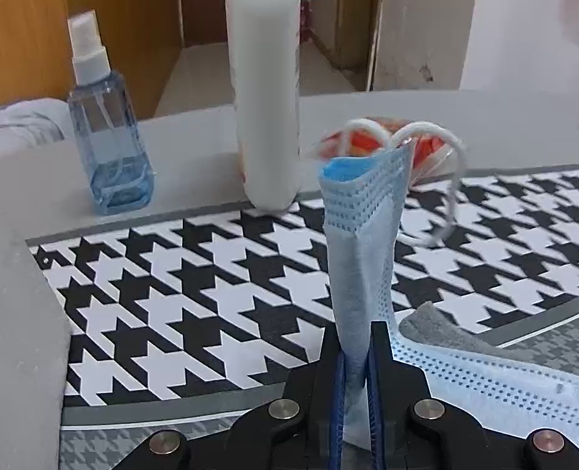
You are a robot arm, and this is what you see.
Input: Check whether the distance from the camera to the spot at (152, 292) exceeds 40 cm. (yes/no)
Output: no
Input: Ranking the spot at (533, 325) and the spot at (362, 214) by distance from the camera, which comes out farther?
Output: spot at (533, 325)
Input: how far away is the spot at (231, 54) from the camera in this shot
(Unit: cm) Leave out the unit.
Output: 17.6
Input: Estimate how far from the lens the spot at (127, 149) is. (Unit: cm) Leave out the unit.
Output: 22.7
